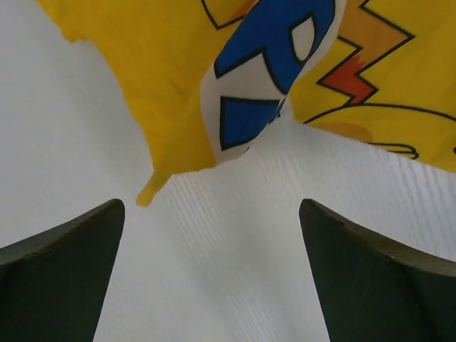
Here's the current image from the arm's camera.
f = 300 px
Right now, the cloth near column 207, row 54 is 8.3 centimeters from the gripper tips.
